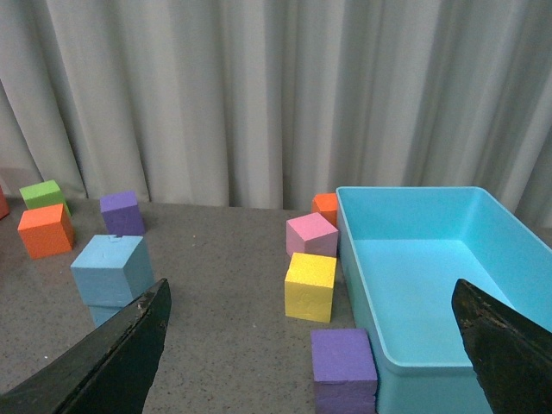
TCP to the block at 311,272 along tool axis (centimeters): 26.2
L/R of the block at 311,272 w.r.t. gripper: right
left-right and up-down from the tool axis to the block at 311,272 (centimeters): 3.5 right; 21.5 down
